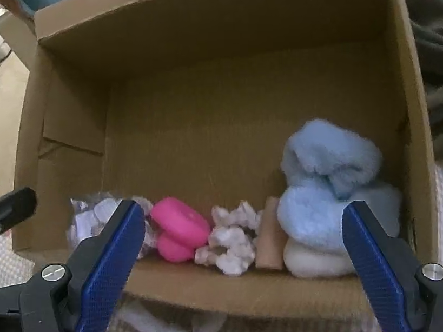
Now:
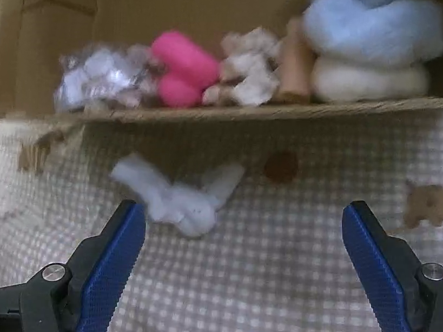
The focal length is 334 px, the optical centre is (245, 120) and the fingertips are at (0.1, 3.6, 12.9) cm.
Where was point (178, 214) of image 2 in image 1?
out of view
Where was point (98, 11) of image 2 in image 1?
[105, 154]
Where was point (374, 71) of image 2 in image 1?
[331, 257]
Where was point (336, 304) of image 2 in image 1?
out of view
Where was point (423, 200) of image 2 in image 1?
out of view
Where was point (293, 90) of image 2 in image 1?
[267, 265]
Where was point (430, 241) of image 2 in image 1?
out of view
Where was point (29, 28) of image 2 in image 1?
[44, 173]
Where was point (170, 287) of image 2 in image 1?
out of view
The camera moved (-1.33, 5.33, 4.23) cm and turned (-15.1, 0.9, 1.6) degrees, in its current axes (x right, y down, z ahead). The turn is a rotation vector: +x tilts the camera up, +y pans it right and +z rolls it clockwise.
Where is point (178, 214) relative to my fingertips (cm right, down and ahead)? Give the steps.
Same point in image 1: out of view, so can't triangulate
Depth ≈ 17.3 cm
Right of the camera ≈ -3.7 cm
Down from the camera ≈ 5.1 cm
Offset = (right, down, depth) - fingertips = (-3.7, 5.1, 17.3) - (0.1, 3.6, 12.9) = (-3.8, 1.5, 4.4) cm
Is that point where the fingertips would close? no
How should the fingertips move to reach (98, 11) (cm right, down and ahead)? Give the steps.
Same point in image 1: (105, 154)
Lens distortion: too large to triangulate
Depth ≈ 26.9 cm
Right of the camera ≈ -13.3 cm
Down from the camera ≈ -9.8 cm
Offset = (right, down, depth) - fingertips = (-13.3, -9.8, 26.9) - (0.1, 3.6, 12.9) = (-13.4, -13.4, 14.0) cm
Is that point where the fingertips would close? no
